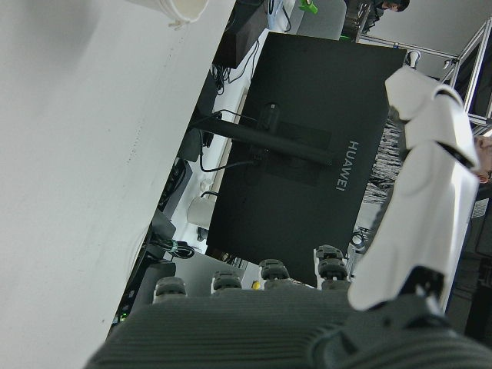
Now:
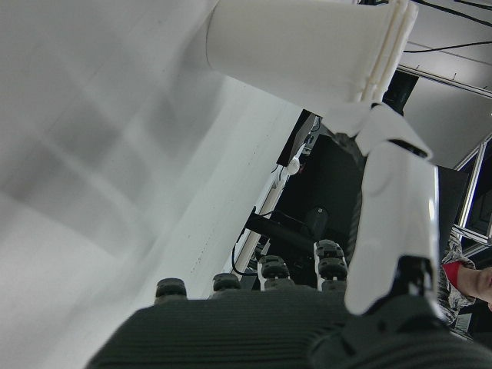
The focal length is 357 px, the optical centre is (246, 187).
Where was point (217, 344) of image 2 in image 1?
on the gripper
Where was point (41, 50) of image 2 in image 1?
out of view
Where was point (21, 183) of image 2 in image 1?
out of view
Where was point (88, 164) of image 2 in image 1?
out of view
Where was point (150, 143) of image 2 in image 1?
[23, 49]
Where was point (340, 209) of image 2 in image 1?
[290, 102]
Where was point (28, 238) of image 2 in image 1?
out of view
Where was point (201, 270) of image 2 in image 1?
[142, 161]
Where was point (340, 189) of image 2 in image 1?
[290, 83]
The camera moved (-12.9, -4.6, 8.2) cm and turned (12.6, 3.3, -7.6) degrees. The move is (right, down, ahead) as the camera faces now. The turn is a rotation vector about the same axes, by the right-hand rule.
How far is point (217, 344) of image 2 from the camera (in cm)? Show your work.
In image 1: it moves with the camera, so can't triangulate
Estimated depth ≈ 8.6 cm
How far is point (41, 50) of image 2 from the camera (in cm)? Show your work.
In image 1: out of view, so can't triangulate
Estimated depth ≈ 13.0 cm
